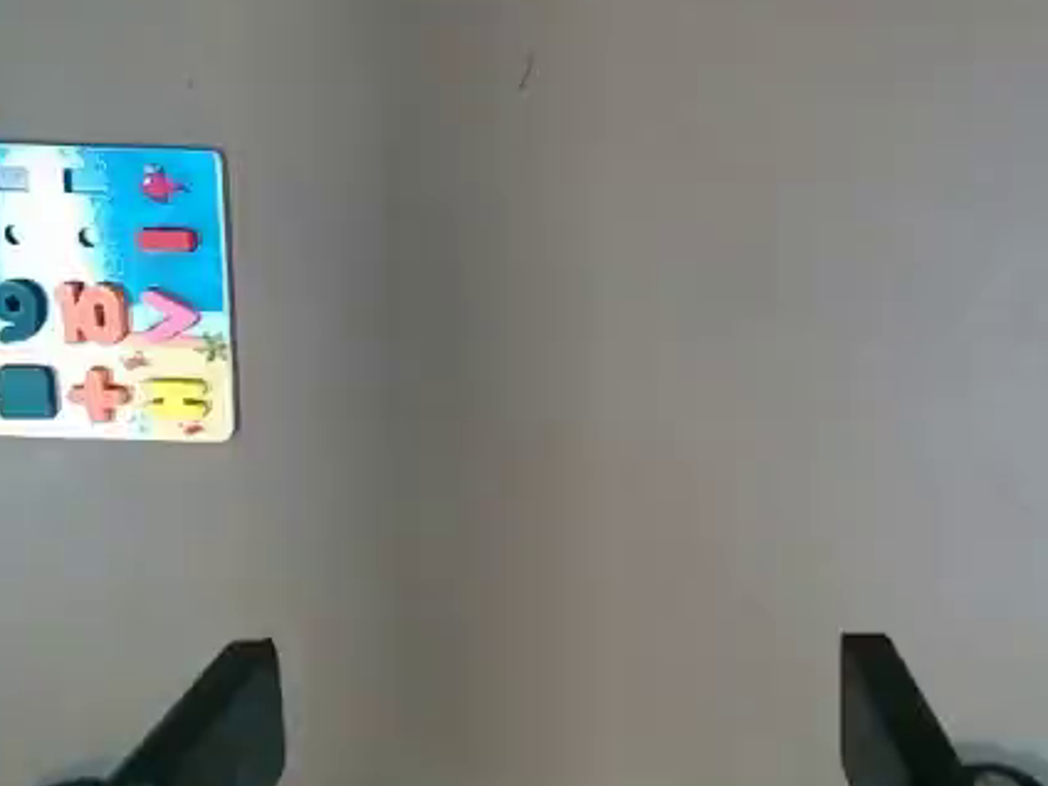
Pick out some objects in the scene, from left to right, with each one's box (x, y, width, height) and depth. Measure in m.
- orange plus sign piece: [69, 368, 62, 55]; 0.584 m
- red minus sign piece: [138, 227, 62, 25]; 0.566 m
- pink greater-than sign piece: [141, 289, 59, 52]; 0.574 m

